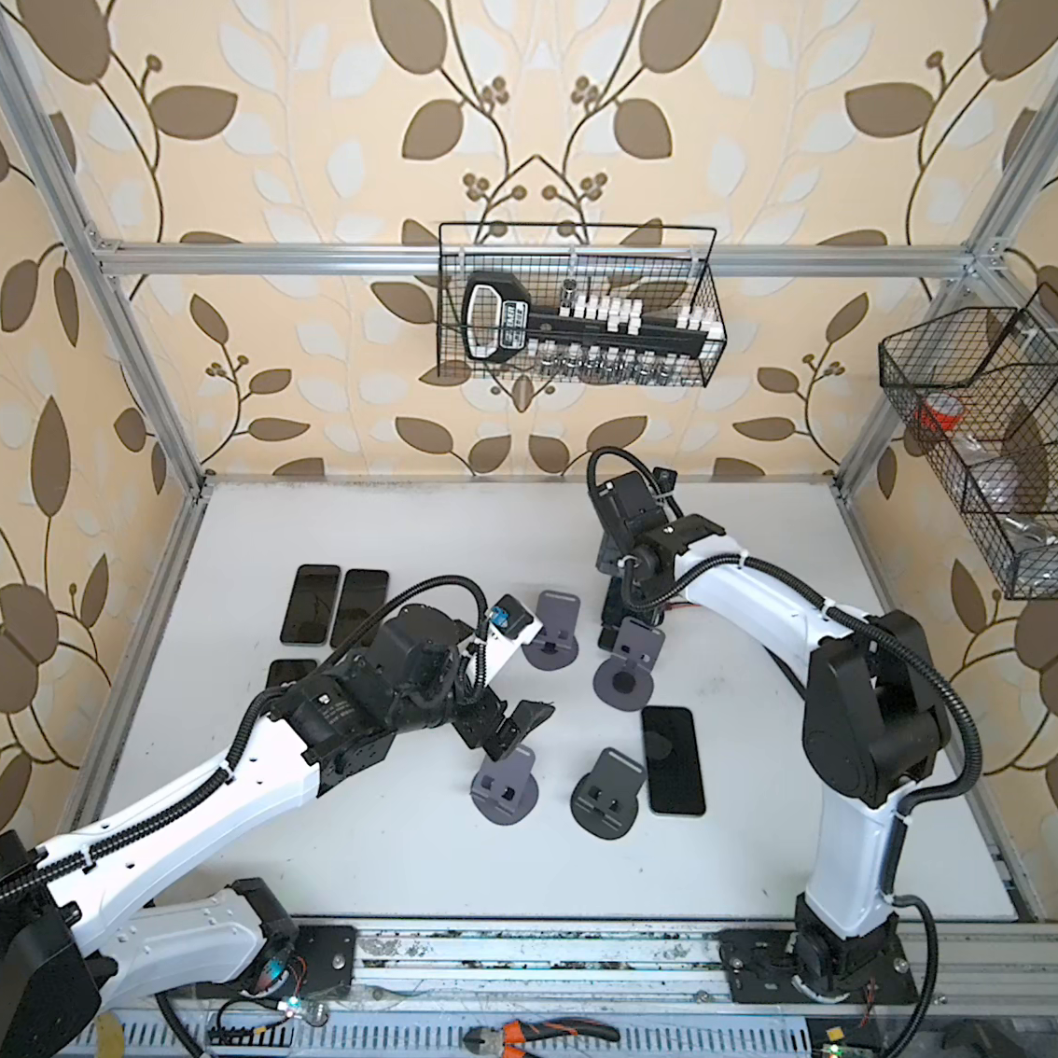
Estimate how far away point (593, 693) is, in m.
0.968
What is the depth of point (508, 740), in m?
0.658
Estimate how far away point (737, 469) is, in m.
1.248
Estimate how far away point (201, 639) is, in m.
1.034
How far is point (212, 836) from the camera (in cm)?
46.9
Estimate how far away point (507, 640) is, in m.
0.639
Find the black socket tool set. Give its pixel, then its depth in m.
(501, 322), 0.862 m
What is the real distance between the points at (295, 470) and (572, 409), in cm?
51.1
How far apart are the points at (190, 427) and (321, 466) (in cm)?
23.0
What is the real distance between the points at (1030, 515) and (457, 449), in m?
0.828
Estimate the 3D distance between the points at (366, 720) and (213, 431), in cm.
81.6
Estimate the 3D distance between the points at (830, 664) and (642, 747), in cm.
44.9
